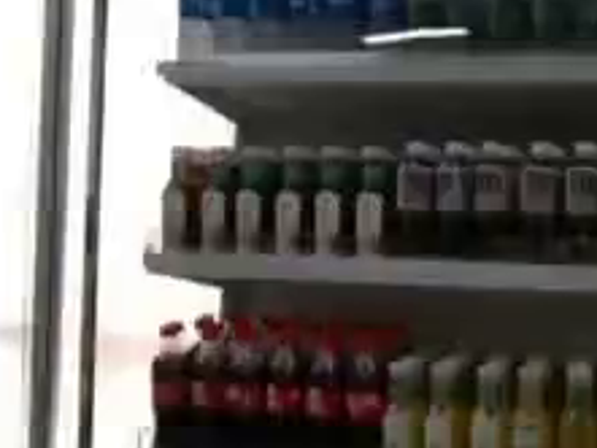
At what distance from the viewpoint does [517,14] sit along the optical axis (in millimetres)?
1511

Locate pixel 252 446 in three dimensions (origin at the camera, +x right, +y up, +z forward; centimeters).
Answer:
(-7.5, -38.5, 156.7)

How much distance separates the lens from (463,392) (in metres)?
1.440

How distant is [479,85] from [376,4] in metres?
0.243

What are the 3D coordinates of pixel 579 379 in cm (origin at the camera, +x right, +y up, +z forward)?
(44.1, -24.2, 134.7)

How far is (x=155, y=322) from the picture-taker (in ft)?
7.735

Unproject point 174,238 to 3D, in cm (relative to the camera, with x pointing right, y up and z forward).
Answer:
(-20.9, -3.1, 168.6)

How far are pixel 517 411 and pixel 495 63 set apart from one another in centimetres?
56.5

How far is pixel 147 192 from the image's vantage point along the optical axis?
240.7cm

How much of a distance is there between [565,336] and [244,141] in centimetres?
80.9

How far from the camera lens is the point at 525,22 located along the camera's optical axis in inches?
59.40

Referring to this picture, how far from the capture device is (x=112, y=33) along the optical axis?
248.6cm

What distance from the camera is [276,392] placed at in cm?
153.2

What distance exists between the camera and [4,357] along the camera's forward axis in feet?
8.374

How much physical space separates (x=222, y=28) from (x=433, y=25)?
39.7cm

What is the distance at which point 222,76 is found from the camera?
65.87 inches
